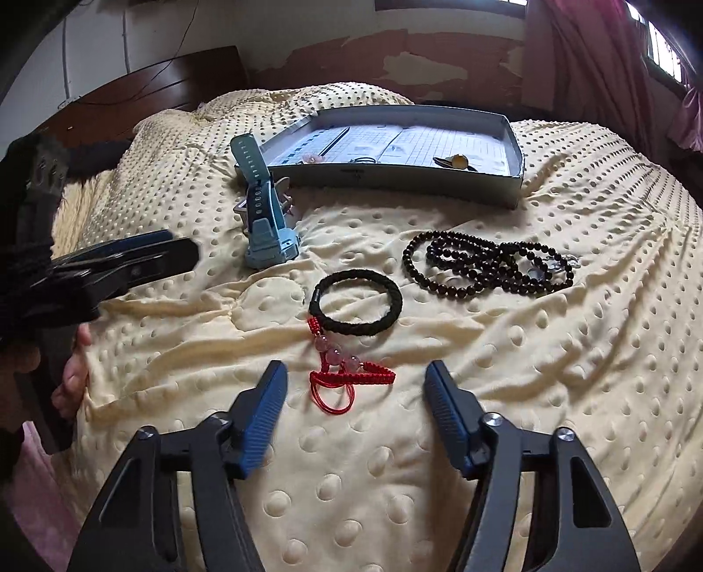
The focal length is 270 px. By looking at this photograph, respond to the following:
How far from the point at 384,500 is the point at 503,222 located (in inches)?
8.50

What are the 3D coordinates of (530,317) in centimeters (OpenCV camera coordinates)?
(9.7, 1.1, 12.4)

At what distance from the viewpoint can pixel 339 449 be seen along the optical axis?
3.70 inches

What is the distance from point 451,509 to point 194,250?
0.171 meters

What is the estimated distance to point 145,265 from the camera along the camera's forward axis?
101 millimetres

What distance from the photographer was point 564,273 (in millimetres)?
140

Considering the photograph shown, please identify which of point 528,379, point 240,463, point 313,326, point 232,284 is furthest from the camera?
point 232,284

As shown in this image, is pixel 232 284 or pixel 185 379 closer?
pixel 185 379

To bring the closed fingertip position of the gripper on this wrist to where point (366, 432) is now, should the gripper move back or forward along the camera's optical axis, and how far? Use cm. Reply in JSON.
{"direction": "back", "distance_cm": 3.1}

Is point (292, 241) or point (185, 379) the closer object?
point (185, 379)

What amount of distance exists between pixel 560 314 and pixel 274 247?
0.192 metres

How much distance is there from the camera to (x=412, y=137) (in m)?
0.335

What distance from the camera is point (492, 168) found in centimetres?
26.0

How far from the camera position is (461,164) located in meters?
0.242

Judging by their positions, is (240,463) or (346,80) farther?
(346,80)

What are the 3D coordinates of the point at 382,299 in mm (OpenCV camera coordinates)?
(17, 1, 154)

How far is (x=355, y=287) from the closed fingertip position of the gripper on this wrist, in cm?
5.7

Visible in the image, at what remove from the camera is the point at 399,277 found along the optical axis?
6.65 inches

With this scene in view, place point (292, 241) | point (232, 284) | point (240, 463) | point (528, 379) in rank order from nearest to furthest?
1. point (240, 463)
2. point (528, 379)
3. point (232, 284)
4. point (292, 241)

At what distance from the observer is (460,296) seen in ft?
0.485

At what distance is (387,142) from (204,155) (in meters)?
0.320

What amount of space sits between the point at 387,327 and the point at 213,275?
141mm

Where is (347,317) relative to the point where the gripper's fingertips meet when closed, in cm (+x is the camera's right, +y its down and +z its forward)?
(-0.4, -2.5, 1.9)

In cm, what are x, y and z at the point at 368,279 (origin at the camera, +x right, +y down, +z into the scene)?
(1.0, -1.1, 17.1)

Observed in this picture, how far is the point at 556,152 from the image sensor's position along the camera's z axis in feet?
0.843

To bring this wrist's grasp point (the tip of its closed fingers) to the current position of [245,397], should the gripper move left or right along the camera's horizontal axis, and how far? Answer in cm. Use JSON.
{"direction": "left", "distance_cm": 4.1}

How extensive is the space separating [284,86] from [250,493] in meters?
1.673
